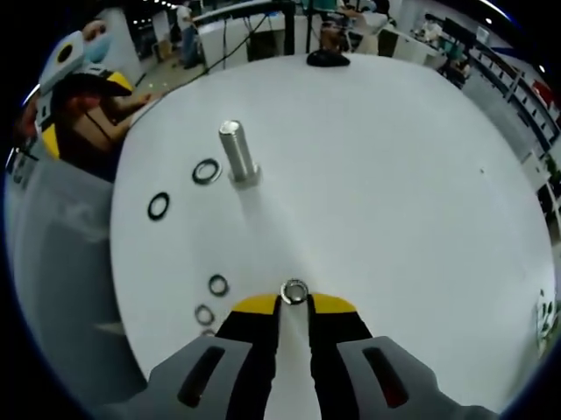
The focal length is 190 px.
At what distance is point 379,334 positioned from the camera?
4.63 inches

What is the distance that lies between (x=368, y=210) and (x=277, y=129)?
0.14 metres

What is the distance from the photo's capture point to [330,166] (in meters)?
0.19

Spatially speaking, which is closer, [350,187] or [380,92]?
[350,187]

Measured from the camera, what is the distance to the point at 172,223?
0.545 ft

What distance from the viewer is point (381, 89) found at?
0.905ft

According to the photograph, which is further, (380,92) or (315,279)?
(380,92)

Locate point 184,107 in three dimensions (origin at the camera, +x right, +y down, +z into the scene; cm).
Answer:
(-18.5, -19.4, 26.0)

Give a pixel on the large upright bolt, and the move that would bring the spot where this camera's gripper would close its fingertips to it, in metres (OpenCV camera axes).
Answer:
(237, 153), offset (-0.044, -0.111, 0.018)

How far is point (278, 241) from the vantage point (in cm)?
15.6

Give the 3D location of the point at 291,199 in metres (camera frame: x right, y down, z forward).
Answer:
(0.005, -0.013, 0.172)

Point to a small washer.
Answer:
(294,291)

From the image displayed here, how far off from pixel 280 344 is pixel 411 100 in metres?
0.46

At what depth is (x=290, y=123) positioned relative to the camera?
0.22m

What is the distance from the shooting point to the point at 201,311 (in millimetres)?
131

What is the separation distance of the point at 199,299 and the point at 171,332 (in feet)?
0.16

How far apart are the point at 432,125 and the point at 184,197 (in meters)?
0.41

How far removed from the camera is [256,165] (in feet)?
0.57

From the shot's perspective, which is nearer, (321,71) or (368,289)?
(368,289)
